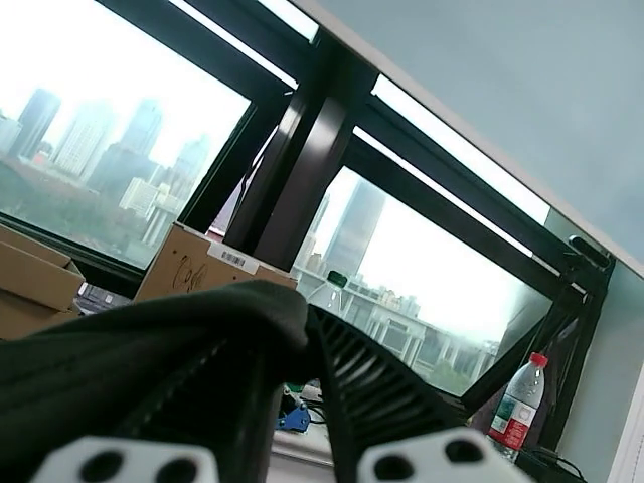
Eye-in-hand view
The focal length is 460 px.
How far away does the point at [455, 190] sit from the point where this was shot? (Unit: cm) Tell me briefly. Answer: About 95.3 cm.
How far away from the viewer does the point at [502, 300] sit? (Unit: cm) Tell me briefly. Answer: Somewhere near 111.3 cm.
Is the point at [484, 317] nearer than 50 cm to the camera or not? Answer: No
